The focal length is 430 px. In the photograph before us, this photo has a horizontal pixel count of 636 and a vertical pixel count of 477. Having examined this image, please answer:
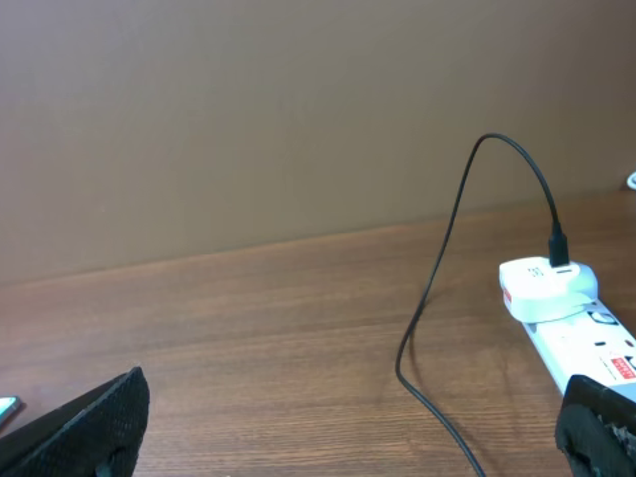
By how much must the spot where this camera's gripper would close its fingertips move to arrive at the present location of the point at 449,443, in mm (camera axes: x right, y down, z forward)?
(81, 104, 188)

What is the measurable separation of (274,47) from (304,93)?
6.6 centimetres

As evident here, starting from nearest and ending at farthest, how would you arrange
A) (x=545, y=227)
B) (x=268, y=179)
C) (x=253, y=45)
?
(x=545, y=227) → (x=253, y=45) → (x=268, y=179)

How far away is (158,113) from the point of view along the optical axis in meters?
0.606

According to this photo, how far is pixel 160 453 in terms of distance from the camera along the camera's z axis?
34.3cm

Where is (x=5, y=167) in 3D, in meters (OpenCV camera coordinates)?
(-0.462, -0.106, 0.677)

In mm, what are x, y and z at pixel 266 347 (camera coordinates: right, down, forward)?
(-49, 108, 432)

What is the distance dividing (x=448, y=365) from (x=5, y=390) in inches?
18.03

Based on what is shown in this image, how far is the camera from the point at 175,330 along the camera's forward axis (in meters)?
0.504

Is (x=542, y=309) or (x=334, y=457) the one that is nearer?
(x=334, y=457)

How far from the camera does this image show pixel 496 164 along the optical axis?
0.567 meters

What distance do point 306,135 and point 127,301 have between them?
1.083 ft

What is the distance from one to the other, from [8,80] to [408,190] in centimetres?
56.8

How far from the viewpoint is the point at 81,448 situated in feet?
0.251

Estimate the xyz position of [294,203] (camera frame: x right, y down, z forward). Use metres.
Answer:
(-0.032, -0.051, 0.634)

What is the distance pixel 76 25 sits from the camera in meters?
0.573

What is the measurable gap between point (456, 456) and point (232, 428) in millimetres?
175

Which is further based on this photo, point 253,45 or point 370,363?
point 253,45

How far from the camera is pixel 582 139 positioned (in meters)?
0.537

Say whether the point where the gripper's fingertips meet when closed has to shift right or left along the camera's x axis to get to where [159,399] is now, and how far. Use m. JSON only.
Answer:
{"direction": "left", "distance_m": 0.150}

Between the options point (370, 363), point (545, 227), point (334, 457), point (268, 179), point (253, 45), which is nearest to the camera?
point (334, 457)

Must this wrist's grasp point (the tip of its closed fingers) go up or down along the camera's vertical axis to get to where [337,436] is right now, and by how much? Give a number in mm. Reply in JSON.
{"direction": "down", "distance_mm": 110}

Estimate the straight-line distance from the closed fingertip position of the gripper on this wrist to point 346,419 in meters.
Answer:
0.253

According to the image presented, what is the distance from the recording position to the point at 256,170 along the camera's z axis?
62.2 cm

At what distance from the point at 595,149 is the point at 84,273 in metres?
0.797

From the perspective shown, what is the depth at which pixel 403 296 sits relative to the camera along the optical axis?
1.479ft

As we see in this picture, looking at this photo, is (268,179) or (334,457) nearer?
(334,457)
